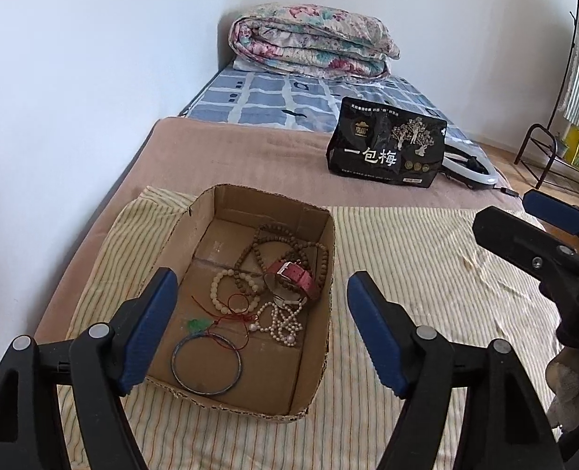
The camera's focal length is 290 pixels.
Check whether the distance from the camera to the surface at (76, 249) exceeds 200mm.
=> yes
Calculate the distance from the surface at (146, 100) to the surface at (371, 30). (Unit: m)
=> 0.958m
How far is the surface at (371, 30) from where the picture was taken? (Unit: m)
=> 0.931m
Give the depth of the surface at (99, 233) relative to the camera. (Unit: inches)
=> 13.8in
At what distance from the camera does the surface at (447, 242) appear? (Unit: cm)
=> 45.0cm
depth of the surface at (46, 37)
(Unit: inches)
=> 7.0in
